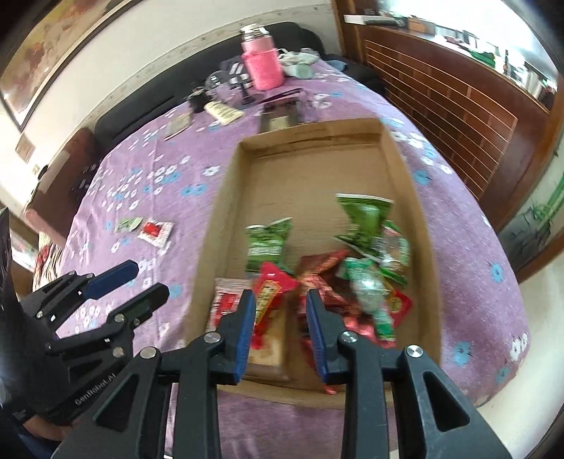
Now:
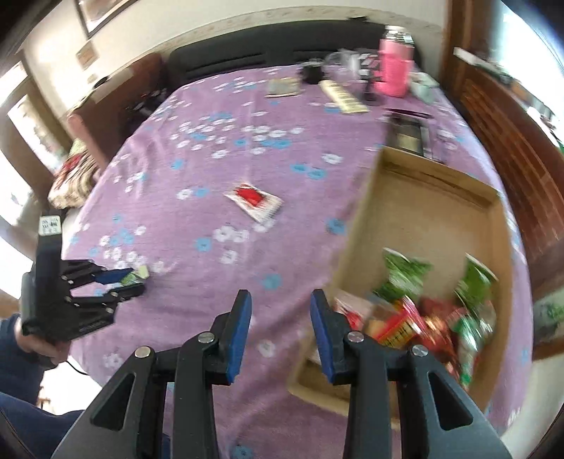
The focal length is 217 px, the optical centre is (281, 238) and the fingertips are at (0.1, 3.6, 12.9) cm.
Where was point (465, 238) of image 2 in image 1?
[353, 180]
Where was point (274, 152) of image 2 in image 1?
[169, 186]
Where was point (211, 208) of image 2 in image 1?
[132, 251]
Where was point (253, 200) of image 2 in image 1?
[155, 232]
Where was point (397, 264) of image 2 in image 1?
[256, 236]
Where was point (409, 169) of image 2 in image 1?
[275, 146]
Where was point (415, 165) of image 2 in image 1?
[275, 140]
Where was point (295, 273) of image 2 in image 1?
[188, 277]
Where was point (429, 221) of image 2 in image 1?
[305, 183]
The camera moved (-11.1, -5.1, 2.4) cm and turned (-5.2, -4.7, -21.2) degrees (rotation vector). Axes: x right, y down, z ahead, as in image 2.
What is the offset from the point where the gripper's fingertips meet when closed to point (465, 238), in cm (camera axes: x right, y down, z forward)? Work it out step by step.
Same point in image 1: (353, 180)
Lens distortion: too large to triangulate
Depth by eye ≈ 20.3 cm
Right of the camera ≈ 23.7 cm
Down from the camera ≈ 0.0 cm
Offset = (right, down, depth) − fingertips = (23.7, 0.0, 20.3) − (0.1, 3.6, 12.9) = (23.6, -3.6, 7.4) cm
Between the fingers? no
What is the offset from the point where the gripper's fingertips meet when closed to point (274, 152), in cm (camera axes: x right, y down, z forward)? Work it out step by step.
Same point in image 1: (169, 186)
Lens distortion: too large to triangulate
Depth by eye ≈ 32.5 cm
Right of the camera ≈ -1.0 cm
Down from the camera ≈ -13.5 cm
Offset = (right, down, depth) − fingertips = (-1.0, -13.5, 32.5) − (0.1, 3.6, 12.9) = (-1.1, -17.1, 19.6) cm
Between the fingers? no
